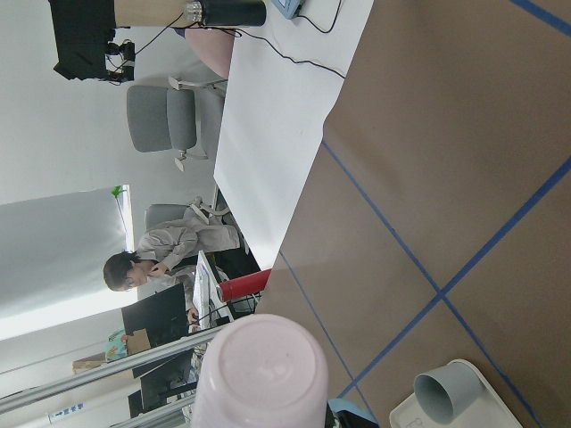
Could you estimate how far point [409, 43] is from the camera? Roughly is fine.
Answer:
637 millimeters
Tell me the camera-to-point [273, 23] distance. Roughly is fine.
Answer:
1168 millimeters
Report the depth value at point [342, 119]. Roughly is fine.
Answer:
813 millimeters
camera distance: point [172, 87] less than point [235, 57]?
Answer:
Nope
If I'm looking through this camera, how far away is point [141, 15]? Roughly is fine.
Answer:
1124 millimeters
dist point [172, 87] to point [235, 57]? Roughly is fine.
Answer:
1442 millimeters
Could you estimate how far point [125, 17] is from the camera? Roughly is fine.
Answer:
1108 millimeters
